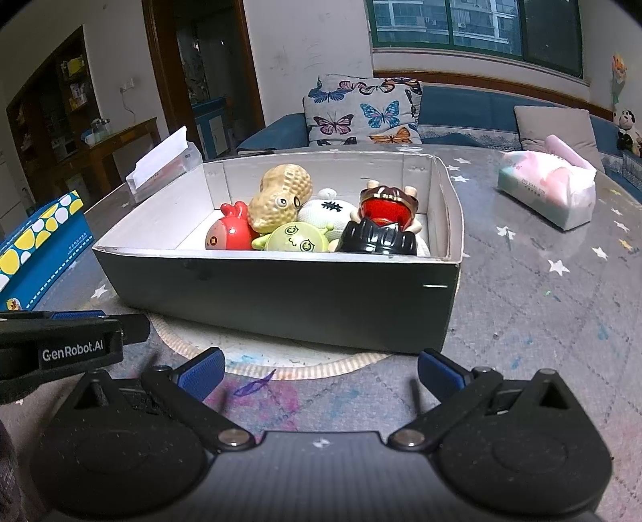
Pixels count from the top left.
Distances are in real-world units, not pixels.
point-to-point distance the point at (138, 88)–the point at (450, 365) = 288.0 cm
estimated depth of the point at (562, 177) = 24.2 cm
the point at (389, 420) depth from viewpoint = 15.0 cm
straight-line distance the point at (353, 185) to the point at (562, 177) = 25.1 cm
